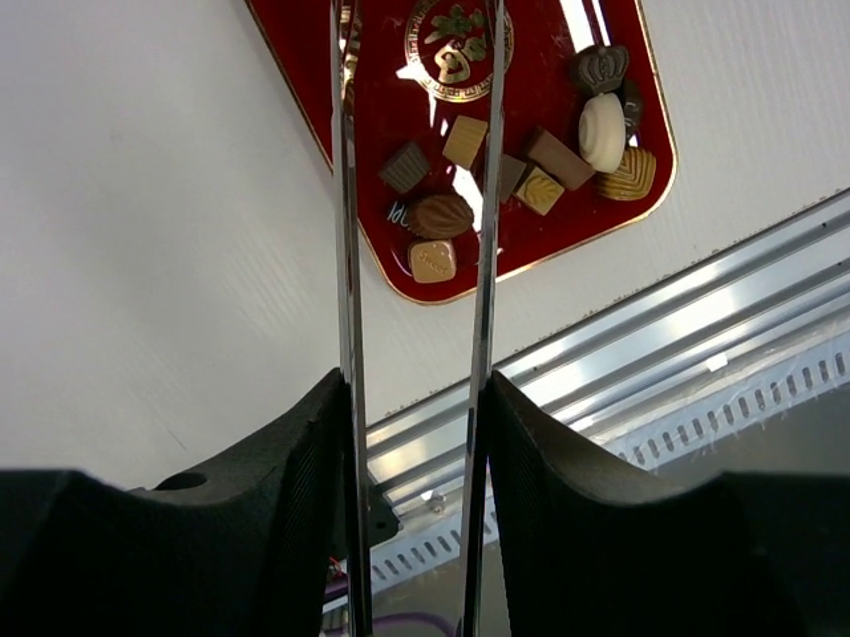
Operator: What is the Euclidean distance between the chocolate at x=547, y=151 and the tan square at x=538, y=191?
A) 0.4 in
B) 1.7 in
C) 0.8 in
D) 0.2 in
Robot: C) 0.8 in
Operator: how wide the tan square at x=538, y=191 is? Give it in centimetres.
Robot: 1.9 cm
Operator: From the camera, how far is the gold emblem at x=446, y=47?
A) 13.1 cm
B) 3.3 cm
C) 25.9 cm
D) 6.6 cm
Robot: C) 25.9 cm
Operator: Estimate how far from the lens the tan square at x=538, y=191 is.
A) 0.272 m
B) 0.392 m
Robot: A) 0.272 m
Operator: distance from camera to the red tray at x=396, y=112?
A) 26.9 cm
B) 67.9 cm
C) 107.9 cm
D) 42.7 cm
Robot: A) 26.9 cm
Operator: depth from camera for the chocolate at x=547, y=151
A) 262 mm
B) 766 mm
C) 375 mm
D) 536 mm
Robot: A) 262 mm
